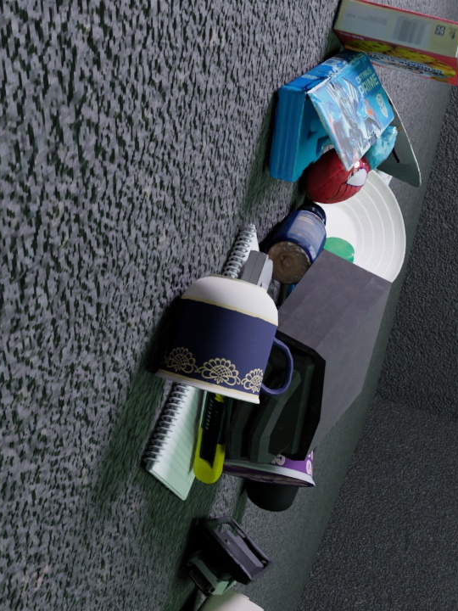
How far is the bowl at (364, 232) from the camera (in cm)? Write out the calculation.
Endpoints: (343, 201), (393, 281)
Actual span ≈ 12.7 cm
Span in the image = sqrt((393 - 343)^2 + (281 - 201)^2) = 94 px
Focal length ≈ 780 px
Distance = focal length * actual span / span in the image = 780 * 12.7 / 94 = 105.4 cm
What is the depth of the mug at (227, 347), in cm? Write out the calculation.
Endpoints: (155, 347), (286, 347)
Actual span ≈ 10.7 cm
Span in the image = 286 - 155 = 131 px
Distance = focal length * actual span / span in the image = 780 * 10.7 / 131 = 63.7 cm
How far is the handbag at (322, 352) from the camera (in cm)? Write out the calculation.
Endpoints: (358, 265), (266, 463)
Actual span ≈ 22.1 cm
Span in the image = sqrt((358 - 266)^2 + (463 - 265)^2) = 218 px
Distance = focal length * actual span / span in the image = 780 * 22.1 / 218 = 79.1 cm
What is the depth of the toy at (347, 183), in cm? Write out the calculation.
Endpoints: (303, 185), (393, 147)
Actual span ≈ 11.7 cm
Span in the image = sqrt((393 - 303)^2 + (185 - 147)^2) = 98 px
Distance = focal length * actual span / span in the image = 780 * 11.7 / 98 = 93.1 cm
